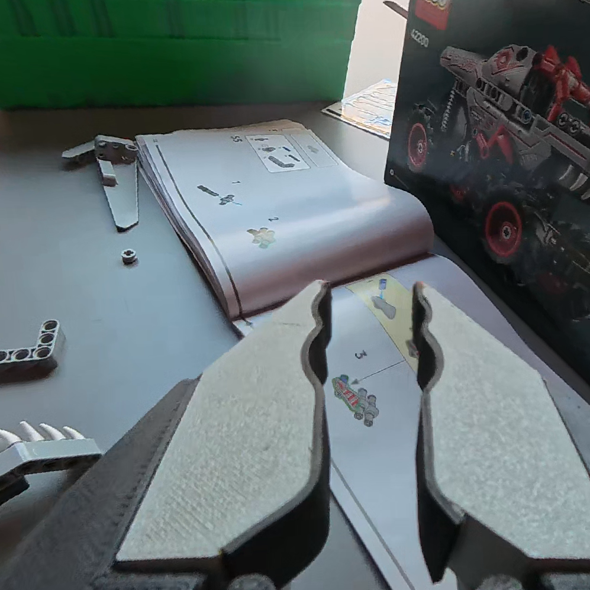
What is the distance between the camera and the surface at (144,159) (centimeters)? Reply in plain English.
Measured from the camera, the surface at (144,159) is 35.0 cm away.
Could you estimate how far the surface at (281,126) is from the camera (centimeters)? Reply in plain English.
Along the camera's viewing axis, the surface at (281,126) is 39.8 cm out.
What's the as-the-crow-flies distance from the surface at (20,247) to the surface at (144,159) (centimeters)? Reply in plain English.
In the real scene, the surface at (20,247) and the surface at (144,159) are separated by 10.1 cm, point to point.
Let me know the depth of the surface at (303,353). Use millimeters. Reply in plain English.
The surface at (303,353) sits 103 mm from the camera.
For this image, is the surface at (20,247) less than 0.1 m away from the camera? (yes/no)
no
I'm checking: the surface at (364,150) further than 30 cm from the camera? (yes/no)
yes
